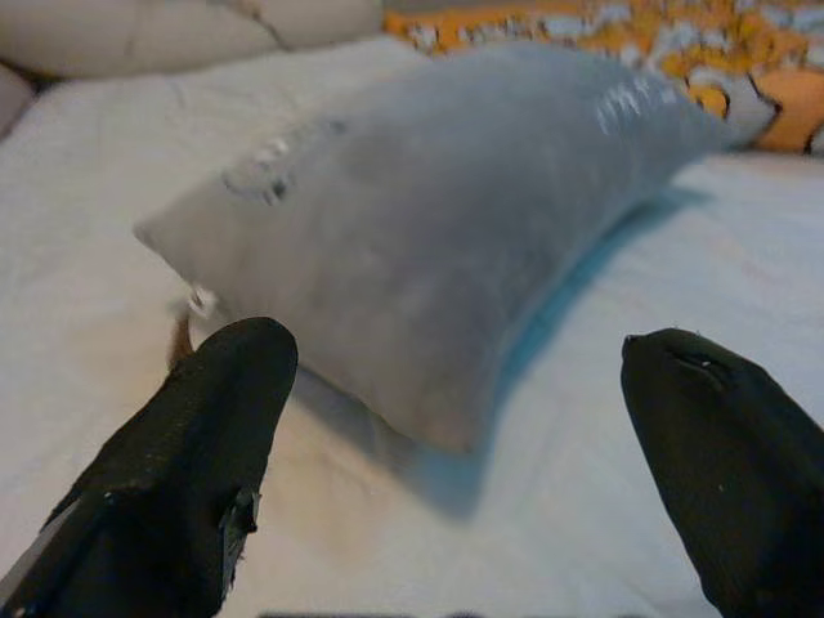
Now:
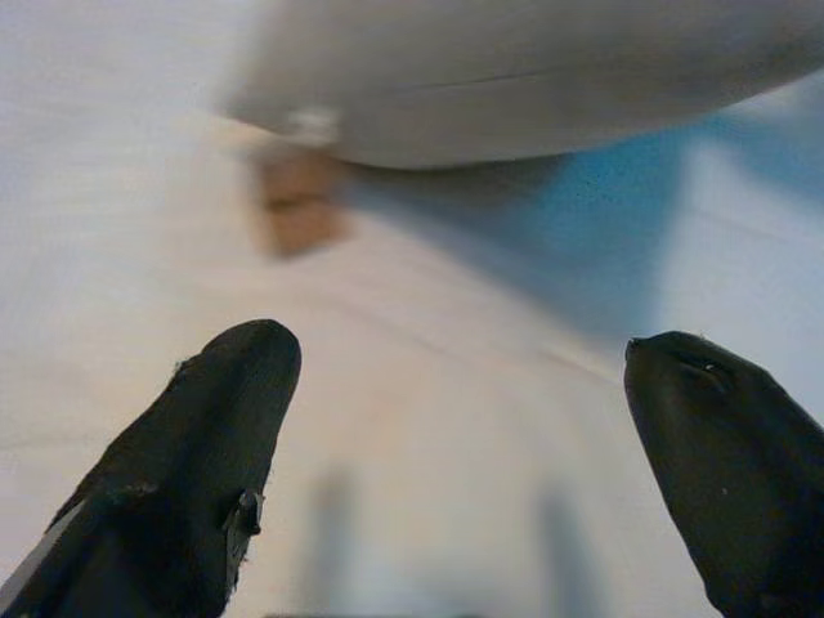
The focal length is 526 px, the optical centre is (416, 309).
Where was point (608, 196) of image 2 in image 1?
hidden
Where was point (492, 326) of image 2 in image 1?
hidden
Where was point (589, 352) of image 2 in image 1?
[323, 462]
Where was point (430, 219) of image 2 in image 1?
hidden
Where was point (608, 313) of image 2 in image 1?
[349, 434]
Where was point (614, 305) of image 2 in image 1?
[356, 428]
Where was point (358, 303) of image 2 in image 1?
hidden
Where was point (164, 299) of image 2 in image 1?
[33, 409]
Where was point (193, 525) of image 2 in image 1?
on the gripper
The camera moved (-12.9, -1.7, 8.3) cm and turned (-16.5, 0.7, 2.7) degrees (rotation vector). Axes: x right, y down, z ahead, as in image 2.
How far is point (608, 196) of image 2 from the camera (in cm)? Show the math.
In image 1: hidden, so can't triangulate
Depth by eye: about 27.4 cm
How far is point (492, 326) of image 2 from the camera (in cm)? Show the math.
In image 1: hidden, so can't triangulate
Depth by eye: about 23.9 cm
